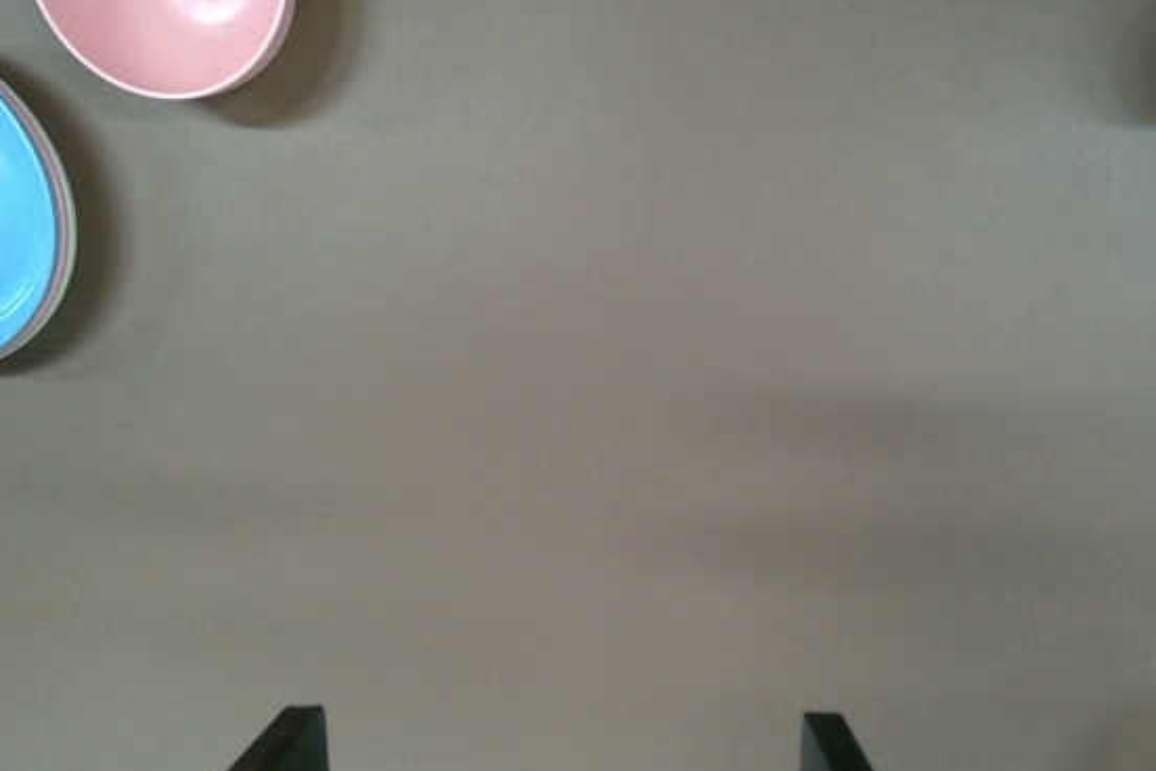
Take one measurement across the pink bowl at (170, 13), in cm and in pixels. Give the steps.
Actual size ≈ 13.0 cm
Edges: (45, 14), (292, 14)
Size in the image = 292 − 45 = 247 px
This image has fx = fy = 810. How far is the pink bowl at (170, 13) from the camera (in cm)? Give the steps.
Distance from the camera = focal length × actual size / size in the image = 810 × 13.0 / 247 = 42.6 cm
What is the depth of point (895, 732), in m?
0.588
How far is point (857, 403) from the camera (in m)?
0.527
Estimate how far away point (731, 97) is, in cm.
48.0
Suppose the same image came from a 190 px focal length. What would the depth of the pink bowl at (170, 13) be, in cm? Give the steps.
Distance from the camera = focal length × actual size / size in the image = 190 × 13.0 / 247 = 10.0 cm
